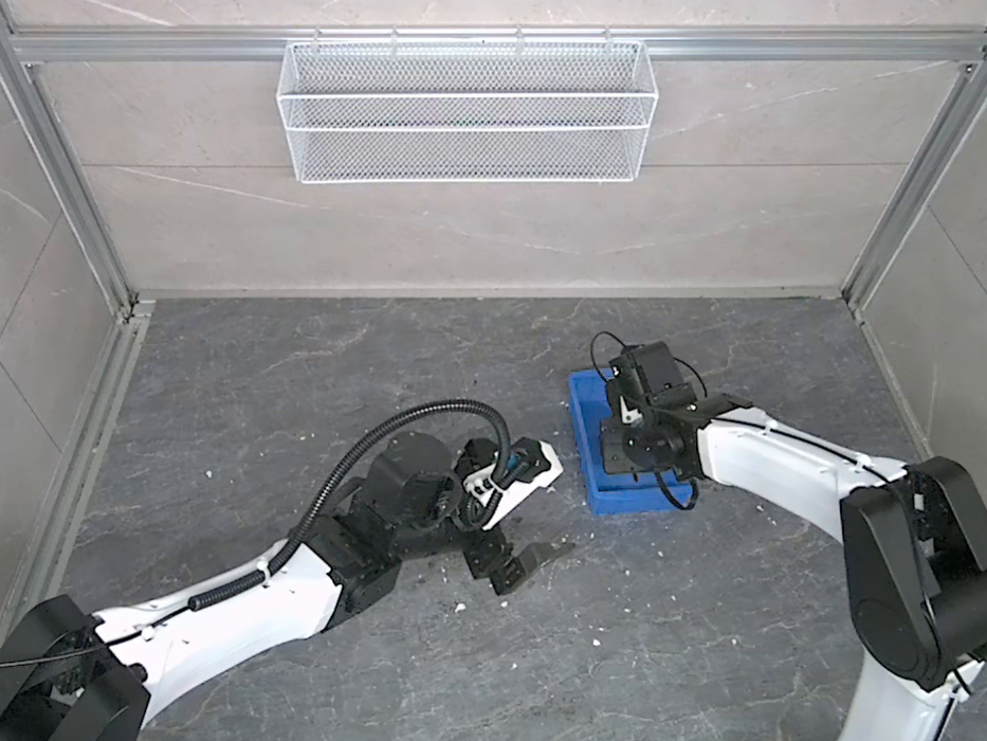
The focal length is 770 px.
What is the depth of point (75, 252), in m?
1.154
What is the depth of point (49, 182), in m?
1.065
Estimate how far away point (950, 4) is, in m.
0.925
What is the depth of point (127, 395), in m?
1.118
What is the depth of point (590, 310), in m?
1.217
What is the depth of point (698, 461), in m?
0.702
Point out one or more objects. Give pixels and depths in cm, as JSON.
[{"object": "white wire mesh basket", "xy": [518, 122], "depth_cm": 90.1}]
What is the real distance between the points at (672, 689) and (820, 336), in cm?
62.0
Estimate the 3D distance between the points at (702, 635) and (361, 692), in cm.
39.4
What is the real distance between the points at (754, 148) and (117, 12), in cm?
84.2
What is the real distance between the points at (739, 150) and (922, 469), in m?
0.653
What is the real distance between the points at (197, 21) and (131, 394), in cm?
51.8
